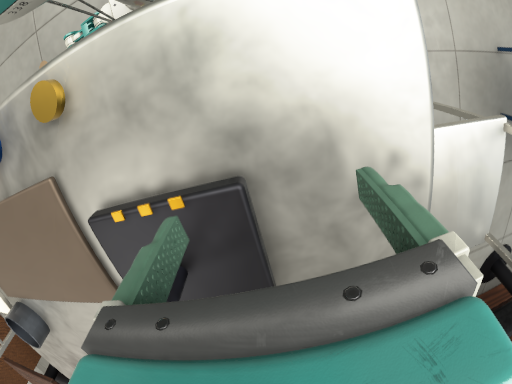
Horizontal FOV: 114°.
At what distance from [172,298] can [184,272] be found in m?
0.03

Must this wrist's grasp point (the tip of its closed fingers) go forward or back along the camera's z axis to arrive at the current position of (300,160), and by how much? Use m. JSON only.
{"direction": "forward", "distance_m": 0.050}

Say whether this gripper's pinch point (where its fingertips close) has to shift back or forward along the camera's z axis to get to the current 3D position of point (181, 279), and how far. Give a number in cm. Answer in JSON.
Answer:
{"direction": "forward", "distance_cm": 5.5}

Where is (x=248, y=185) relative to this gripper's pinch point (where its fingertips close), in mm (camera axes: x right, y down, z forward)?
(-13, -15, 61)

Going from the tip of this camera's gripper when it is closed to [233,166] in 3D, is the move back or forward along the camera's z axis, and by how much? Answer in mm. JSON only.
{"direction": "forward", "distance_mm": 54}

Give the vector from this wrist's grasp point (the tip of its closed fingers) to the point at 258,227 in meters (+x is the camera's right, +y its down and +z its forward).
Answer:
(-0.005, 0.021, 0.068)

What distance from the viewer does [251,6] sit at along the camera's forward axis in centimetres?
15.1

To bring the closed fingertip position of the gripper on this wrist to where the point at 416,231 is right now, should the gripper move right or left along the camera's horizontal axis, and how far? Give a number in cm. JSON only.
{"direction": "right", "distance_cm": 5.2}

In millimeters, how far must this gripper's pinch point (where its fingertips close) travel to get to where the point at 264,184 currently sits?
62

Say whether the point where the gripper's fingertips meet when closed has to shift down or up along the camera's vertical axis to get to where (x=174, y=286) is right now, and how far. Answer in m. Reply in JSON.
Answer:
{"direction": "down", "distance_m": 0.069}

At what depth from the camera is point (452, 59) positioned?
76.8 cm

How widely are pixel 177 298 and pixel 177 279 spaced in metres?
0.02

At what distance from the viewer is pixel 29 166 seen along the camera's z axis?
207mm

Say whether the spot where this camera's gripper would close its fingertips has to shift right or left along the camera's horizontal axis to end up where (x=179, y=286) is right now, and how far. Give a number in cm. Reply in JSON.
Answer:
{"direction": "left", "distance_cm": 7.1}

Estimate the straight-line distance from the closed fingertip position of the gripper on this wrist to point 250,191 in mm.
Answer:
65

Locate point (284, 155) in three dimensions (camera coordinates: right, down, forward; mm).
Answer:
(23, -29, 201)

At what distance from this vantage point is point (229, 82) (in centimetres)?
17.7

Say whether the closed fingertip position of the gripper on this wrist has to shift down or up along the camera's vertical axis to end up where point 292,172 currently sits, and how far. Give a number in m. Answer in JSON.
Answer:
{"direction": "up", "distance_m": 0.025}

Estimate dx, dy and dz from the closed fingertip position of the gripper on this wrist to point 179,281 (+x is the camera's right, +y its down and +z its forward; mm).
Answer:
(-72, 67, 52)
